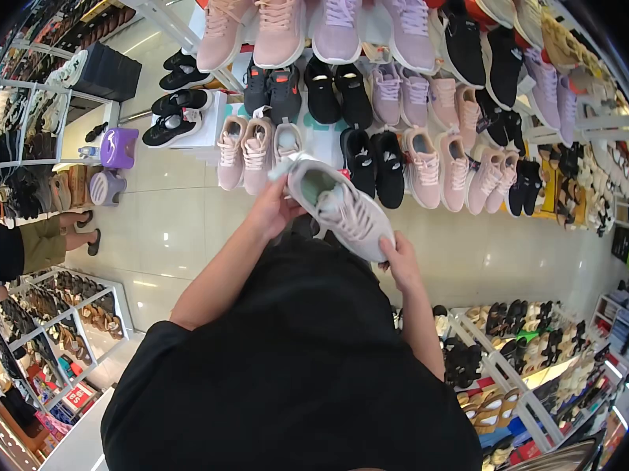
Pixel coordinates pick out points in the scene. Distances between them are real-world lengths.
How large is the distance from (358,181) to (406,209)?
0.78m

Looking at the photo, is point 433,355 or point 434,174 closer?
point 433,355

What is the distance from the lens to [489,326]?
1350 millimetres

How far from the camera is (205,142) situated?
77.1 centimetres

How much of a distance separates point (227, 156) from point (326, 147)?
314 mm

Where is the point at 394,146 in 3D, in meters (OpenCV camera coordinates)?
(0.243, -0.272, 0.666)

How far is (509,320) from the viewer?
4.315ft

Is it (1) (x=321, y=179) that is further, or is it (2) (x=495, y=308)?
(2) (x=495, y=308)

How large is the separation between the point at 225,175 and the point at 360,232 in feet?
1.77

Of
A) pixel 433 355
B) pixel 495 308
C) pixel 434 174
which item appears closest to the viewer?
pixel 433 355

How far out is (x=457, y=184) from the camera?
671 mm

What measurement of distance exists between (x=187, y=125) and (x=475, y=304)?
6.751 feet

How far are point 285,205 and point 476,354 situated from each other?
1120mm

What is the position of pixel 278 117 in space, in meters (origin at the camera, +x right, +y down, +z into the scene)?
(-0.114, -0.389, 0.720)

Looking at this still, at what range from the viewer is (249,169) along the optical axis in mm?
707

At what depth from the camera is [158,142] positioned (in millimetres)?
735

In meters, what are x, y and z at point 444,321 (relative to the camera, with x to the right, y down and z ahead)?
(0.806, 0.513, 1.254)

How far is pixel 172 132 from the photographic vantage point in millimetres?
704

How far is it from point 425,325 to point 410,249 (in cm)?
14.1

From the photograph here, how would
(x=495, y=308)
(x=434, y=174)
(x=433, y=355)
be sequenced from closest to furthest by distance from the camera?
1. (x=433, y=355)
2. (x=434, y=174)
3. (x=495, y=308)

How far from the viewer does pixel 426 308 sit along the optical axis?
0.38 meters

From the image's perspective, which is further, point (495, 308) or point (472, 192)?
point (495, 308)

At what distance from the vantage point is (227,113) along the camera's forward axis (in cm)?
71.9
